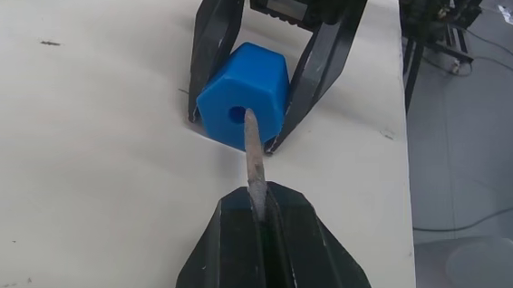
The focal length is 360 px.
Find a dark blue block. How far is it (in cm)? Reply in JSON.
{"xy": [253, 80], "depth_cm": 13.5}
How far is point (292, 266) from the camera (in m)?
0.06
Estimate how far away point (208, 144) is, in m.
0.14
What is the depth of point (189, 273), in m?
0.07
